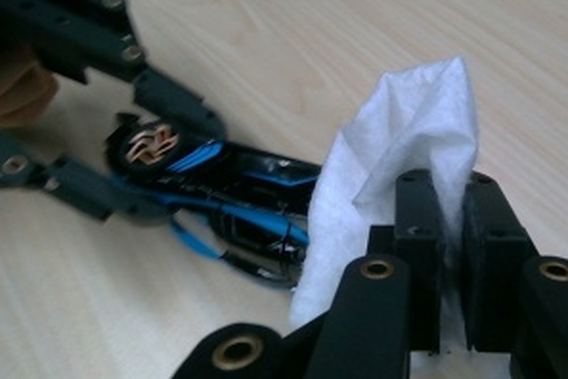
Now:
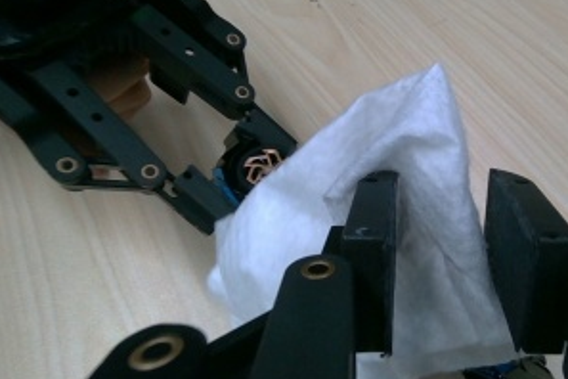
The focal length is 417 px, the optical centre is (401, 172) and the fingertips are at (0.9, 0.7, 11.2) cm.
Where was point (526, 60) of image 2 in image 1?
[436, 15]
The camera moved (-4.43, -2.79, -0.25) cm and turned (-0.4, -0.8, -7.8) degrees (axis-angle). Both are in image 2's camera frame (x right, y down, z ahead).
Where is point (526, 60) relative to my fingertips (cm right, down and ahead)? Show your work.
Match in image 1: (436, 15)
Lens distortion: small
Corrected for the turn = (436, 15) rotated by (0.4, 0.8, 7.8) degrees = (463, 18)
Shift in x = 463 - 526 = -63 px
Pixels from centre = 463 - 401 = 62 px
Depth = (focal length × move right - pixels from centre × move ahead) / shift = (417 × (-4.43) - 62 × (-0.25)) / (-63) = (-1847.31 - (-15.5)) / (-63) = -1831.81 / (-63) = 29.1 cm
Right of the camera = (x - centre x) × depth / focal length = (526 - 401) × 29.1 / 417 = 8.7 cm
Down from the camera = (y - centre y) × depth / focal length = (60 - 172) × 29.1 / 417 = -7.8 cm
Offset = (right, down, depth) - fingertips = (8.7, -7.8, 29.1) - (0.9, 0.7, 11.2) = (7.8, -8.5, 17.9) cm
Between the fingers? no
